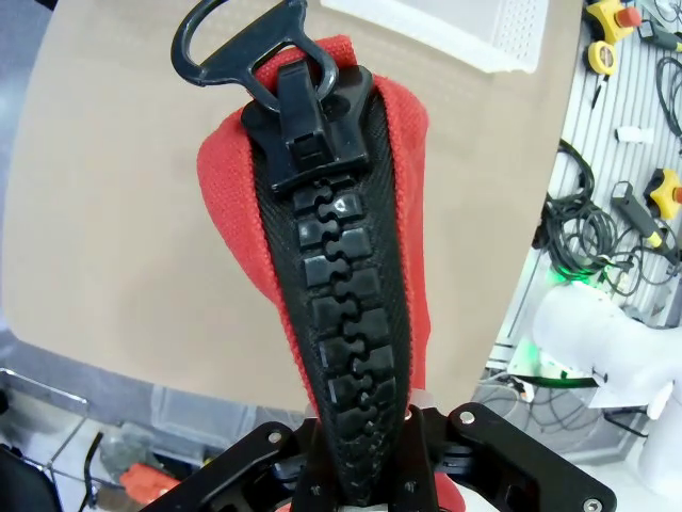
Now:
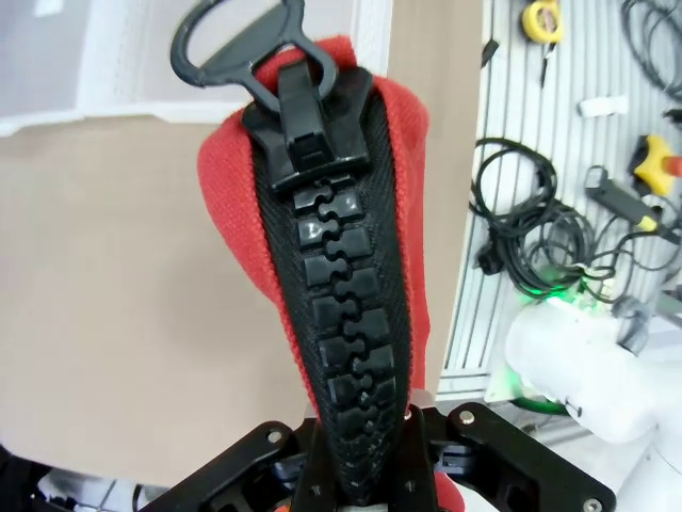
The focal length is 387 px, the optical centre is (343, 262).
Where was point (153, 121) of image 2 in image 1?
[337, 20]
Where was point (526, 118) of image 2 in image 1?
[577, 130]
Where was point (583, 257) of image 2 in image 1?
[605, 252]
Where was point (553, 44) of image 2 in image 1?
[607, 76]
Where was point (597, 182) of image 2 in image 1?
[622, 194]
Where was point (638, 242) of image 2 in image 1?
[644, 256]
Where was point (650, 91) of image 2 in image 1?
[669, 134]
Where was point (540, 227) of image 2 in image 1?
[576, 220]
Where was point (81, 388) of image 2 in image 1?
[160, 262]
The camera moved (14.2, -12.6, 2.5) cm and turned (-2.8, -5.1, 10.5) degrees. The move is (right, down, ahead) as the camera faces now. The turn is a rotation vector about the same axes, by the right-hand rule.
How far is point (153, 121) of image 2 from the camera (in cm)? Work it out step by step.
Same point in image 1: (337, 20)
Lens distortion: too large to triangulate
Estimated depth ≈ 29.0 cm
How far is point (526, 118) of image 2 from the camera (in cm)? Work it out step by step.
Same point in image 1: (577, 130)
Lens distortion: too large to triangulate
Estimated depth ≈ 48.1 cm
